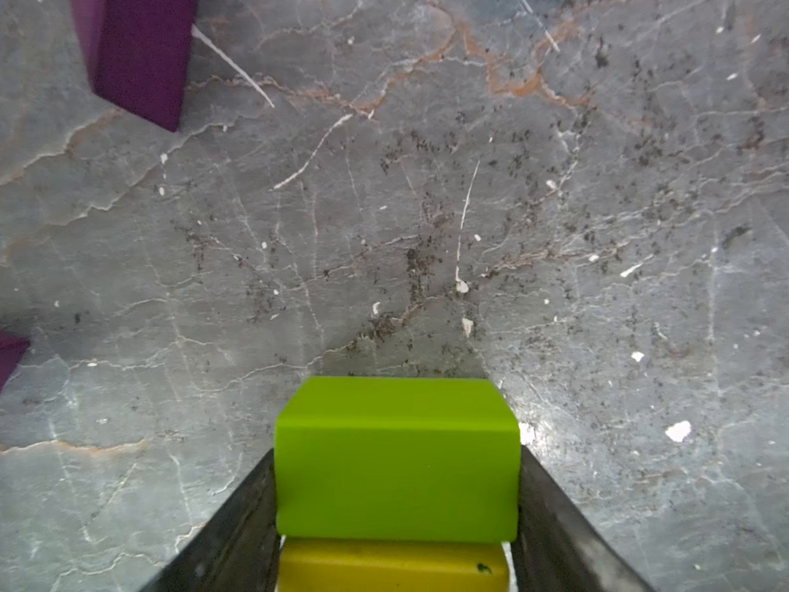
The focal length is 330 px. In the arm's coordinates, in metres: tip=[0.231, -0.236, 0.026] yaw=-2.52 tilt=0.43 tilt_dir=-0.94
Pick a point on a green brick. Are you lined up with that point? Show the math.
Green brick: at (396, 460)
Going straight down, the gripper lands at: (397, 469)
Offset right in the picture ≈ 0.000 m
Offset up in the picture ≈ 0.012 m
Picture right, in the arm's axes = (cos(yaw), sin(yaw)) = (cos(-2.52), sin(-2.52)) = (-0.813, -0.582)
Picture up, in the arm's axes = (-sin(yaw), cos(yaw)) = (0.582, -0.813)
Move = offset right · picture right + offset up · picture up = 0.000 · (-0.813, -0.582) + 0.012 · (0.582, -0.813) = (0.007, -0.010) m
New position = tip + move = (0.231, -0.236) + (0.007, -0.010) = (0.238, -0.246) m
Distance to move = √(0.007² + (-0.010)²) = 0.012 m
Lined up (within 0.02 m)? 0.012 < 0.02, so yes
